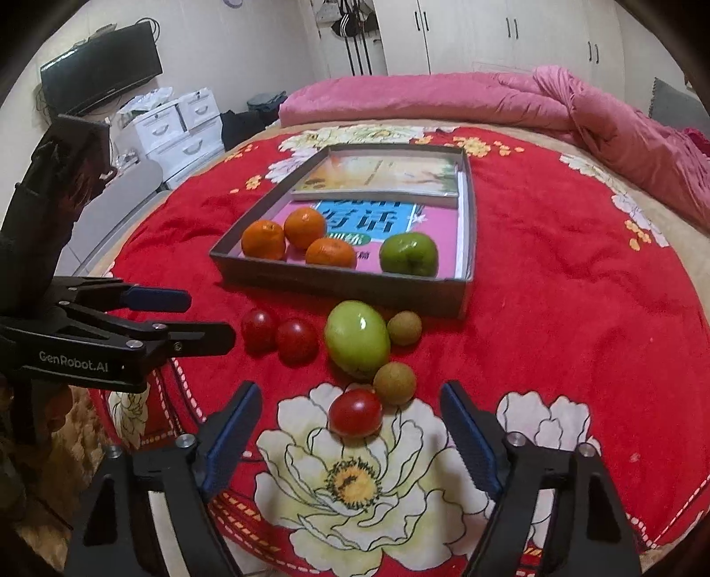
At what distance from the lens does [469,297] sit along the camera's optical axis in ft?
0.56

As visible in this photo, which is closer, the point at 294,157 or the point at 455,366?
the point at 455,366

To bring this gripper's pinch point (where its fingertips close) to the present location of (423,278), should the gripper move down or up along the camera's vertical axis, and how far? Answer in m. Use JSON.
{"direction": "up", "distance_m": 0.056}

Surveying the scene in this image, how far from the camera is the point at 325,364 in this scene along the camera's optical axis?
0.18 meters

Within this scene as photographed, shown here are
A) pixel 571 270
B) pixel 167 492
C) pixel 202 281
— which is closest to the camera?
pixel 167 492

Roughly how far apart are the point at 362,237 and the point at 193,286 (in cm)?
17.8

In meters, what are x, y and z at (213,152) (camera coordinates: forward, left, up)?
(1.261, 0.818, 0.931)

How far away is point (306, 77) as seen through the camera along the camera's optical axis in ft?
7.36

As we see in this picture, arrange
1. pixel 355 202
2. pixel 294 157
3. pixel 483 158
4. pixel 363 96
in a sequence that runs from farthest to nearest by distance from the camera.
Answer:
pixel 363 96 > pixel 294 157 > pixel 483 158 > pixel 355 202

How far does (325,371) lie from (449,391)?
3.78 inches

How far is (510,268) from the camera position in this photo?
0.645 ft

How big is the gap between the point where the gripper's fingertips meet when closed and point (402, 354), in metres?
0.06

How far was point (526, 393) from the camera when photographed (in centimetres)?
13.0

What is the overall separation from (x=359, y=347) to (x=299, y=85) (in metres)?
3.27

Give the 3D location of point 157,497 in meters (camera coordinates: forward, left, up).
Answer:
(0.124, 0.142, -0.137)

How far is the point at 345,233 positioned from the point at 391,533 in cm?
24.6

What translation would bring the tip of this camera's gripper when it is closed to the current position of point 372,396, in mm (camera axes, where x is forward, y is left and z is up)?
(16, -10, -11)

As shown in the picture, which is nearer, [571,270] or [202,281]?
[571,270]

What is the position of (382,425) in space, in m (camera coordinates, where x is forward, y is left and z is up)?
(0.146, -0.017, -0.066)

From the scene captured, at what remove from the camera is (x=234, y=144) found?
1.34 meters

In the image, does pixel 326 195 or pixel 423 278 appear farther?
pixel 326 195

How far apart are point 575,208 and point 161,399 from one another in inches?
18.71

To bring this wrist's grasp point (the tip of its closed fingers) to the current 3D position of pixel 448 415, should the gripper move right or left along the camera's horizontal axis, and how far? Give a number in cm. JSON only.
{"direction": "right", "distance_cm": 3.8}

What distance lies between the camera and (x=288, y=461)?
5.48 inches

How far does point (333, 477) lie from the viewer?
131 mm

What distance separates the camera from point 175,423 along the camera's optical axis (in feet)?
0.54

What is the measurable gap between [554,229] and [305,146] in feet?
1.52
